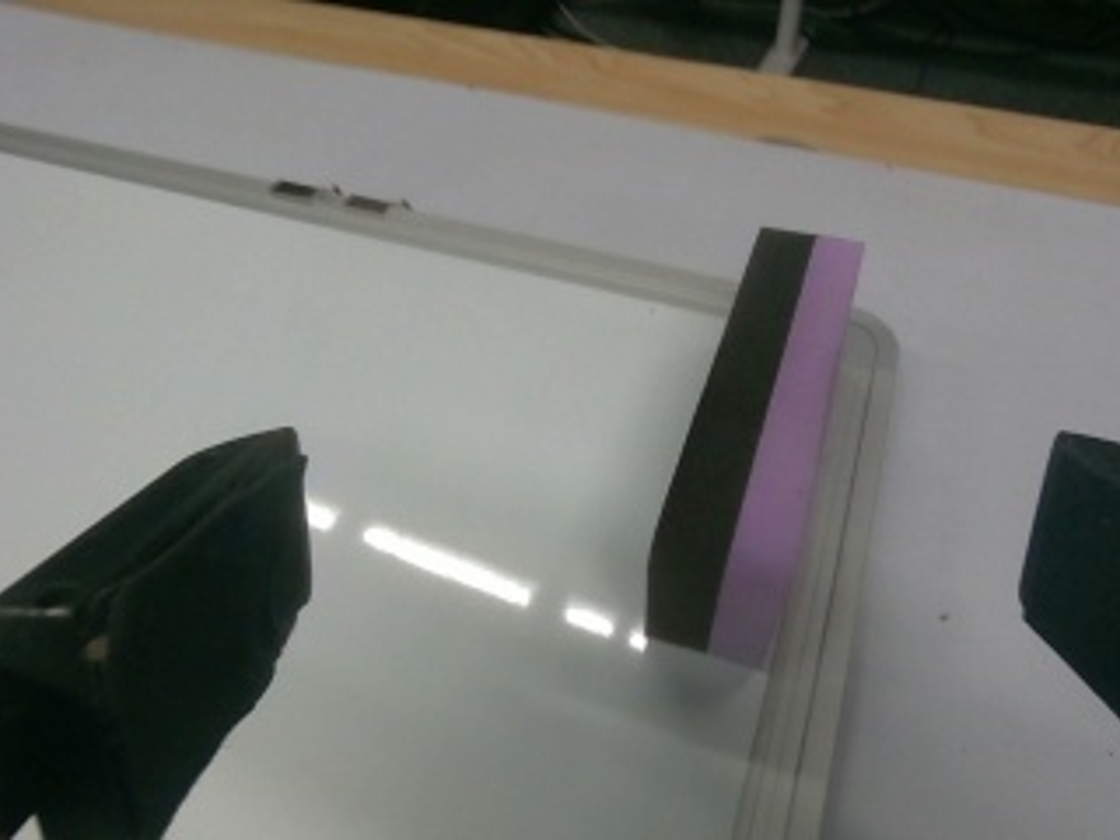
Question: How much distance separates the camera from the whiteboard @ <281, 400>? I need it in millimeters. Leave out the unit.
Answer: 239

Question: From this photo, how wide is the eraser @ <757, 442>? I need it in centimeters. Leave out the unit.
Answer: 2.7

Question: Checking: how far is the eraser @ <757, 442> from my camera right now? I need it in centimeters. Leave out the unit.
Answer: 16.3

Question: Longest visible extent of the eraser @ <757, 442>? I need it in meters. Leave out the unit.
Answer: 0.110

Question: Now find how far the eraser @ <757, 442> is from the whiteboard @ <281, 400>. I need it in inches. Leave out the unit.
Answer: 6.0

